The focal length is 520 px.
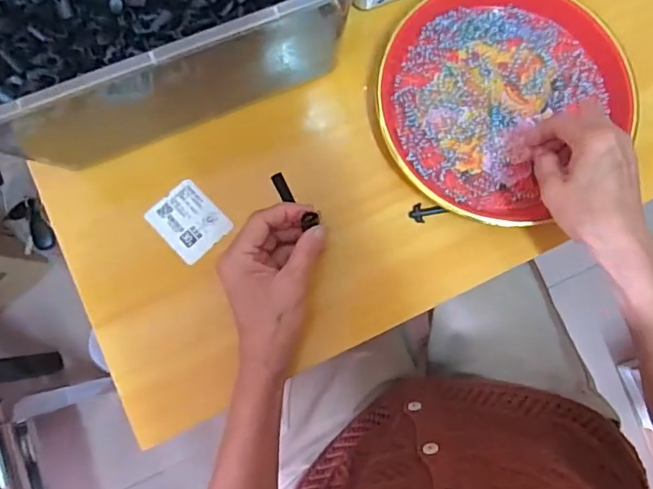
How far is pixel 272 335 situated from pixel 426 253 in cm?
14.9

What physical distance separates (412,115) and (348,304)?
6.86 inches

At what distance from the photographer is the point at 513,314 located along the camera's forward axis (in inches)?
17.95

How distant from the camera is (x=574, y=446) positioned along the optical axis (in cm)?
38.4

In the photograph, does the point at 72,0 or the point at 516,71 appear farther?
the point at 516,71

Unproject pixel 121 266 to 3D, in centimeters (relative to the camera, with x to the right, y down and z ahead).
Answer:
(-17.3, 1.9, 46.7)

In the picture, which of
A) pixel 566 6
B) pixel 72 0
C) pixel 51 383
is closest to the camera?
pixel 72 0

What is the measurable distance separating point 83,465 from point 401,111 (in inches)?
35.75

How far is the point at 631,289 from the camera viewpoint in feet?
1.07

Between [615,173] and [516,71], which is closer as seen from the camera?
[615,173]

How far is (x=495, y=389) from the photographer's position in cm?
46.2

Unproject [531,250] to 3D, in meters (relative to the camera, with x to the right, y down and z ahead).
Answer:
(0.178, 0.005, 0.430)

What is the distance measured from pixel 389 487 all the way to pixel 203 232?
0.25 m

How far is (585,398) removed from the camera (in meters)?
0.48

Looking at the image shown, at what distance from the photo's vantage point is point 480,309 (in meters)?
0.46

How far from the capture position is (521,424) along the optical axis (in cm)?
40.2

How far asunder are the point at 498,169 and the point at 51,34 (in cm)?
35.5

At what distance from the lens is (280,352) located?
37.8 centimetres

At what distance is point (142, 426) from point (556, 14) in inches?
19.71

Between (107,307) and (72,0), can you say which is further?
(107,307)

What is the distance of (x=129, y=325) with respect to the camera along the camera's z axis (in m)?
0.46

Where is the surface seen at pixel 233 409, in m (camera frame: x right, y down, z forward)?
(-0.065, 0.117, 0.381)

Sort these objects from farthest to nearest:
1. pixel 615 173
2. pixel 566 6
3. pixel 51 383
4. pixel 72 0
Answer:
pixel 51 383 → pixel 566 6 → pixel 72 0 → pixel 615 173
